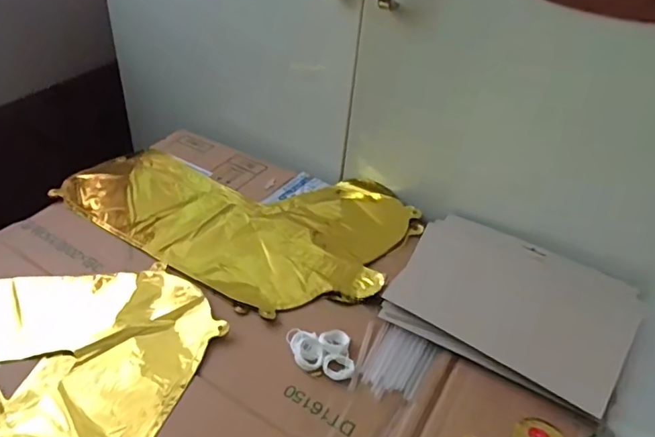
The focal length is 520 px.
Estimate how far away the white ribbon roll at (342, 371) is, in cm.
44.9
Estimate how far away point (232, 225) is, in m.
0.627
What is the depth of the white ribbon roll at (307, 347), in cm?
46.4
